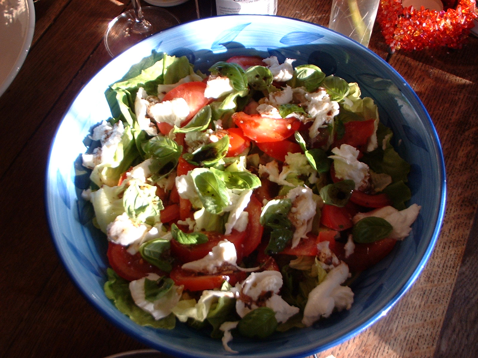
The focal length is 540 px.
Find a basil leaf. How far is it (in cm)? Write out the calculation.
Position in the image: (237, 179)
Edges: (211, 170), (260, 184)
Apparent size = sqrt((260 - 211)^2 + (184 - 170)^2) = 51 px
Real size: about 4.0 cm
Depth = focal length * real size / apparent size = 540 * 4.0 / 51 = 42.4 cm
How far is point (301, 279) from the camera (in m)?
0.409
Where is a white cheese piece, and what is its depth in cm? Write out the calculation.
Position in the image: (394, 219)
Edges: (353, 216), (414, 220)
Apparent size = sqrt((414 - 353)^2 + (220 - 216)^2) = 61 px
Real size: about 4.5 cm
Depth = focal length * real size / apparent size = 540 * 4.5 / 61 = 39.8 cm
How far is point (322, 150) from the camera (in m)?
0.439
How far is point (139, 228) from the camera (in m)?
0.404
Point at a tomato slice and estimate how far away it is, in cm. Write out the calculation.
Position in the image: (204, 279)
Edges: (169, 276), (245, 278)
Apparent size = sqrt((245 - 169)^2 + (278 - 276)^2) = 76 px
Real size: about 5.5 cm
Depth = focal length * real size / apparent size = 540 * 5.5 / 76 = 39.1 cm
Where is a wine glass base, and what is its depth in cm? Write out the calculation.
Position in the image: (129, 29)
Edges: (105, 42), (171, 13)
Apparent size = sqrt((171 - 105)^2 + (42 - 13)^2) = 72 px
Real size: about 7.6 cm
Depth = focal length * real size / apparent size = 540 * 7.6 / 72 = 57.0 cm
